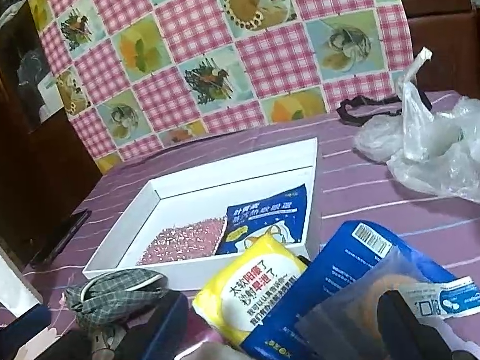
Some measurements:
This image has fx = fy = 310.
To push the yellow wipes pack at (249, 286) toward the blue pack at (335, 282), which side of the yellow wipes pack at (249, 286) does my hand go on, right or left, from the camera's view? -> Left.
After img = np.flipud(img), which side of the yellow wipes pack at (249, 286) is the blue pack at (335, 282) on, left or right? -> Right.
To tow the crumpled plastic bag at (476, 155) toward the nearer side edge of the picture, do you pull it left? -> No.
